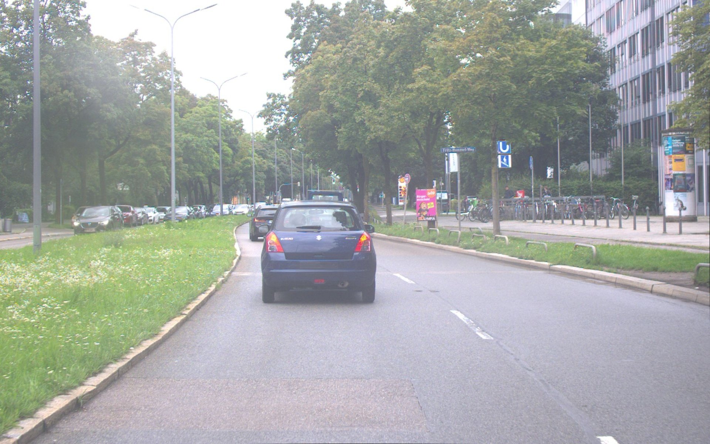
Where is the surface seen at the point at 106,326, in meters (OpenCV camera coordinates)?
(-2.52, 1.11, 12.98)

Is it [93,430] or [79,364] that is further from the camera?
[79,364]

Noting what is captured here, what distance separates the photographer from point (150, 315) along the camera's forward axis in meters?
14.3

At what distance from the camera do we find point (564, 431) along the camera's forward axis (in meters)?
8.55

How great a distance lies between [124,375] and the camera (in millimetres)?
10584

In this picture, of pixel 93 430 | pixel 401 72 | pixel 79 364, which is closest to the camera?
pixel 93 430

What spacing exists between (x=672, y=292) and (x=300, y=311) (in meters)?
6.35

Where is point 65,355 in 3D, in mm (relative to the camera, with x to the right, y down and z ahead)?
(-2222, 1060, 9793)

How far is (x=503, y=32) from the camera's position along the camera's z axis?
122 ft

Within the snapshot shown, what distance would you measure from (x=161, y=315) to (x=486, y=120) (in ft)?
89.6

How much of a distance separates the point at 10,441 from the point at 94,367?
114 inches

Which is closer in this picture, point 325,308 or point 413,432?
point 413,432

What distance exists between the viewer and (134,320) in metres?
13.6

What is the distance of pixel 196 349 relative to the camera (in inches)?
512

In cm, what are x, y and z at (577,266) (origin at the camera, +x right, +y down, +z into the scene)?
(473, 102, 2669)

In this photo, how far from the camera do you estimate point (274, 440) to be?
8.08 meters

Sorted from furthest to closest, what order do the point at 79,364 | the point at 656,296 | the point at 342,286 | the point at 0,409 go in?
the point at 656,296 > the point at 342,286 > the point at 79,364 > the point at 0,409

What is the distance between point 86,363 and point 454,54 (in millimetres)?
29784

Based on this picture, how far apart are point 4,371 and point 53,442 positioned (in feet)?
3.15

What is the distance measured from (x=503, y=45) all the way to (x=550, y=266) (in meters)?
11.5

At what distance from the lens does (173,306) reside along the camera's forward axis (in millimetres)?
15489

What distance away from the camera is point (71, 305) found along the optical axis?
48.9 feet

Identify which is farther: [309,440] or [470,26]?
[470,26]
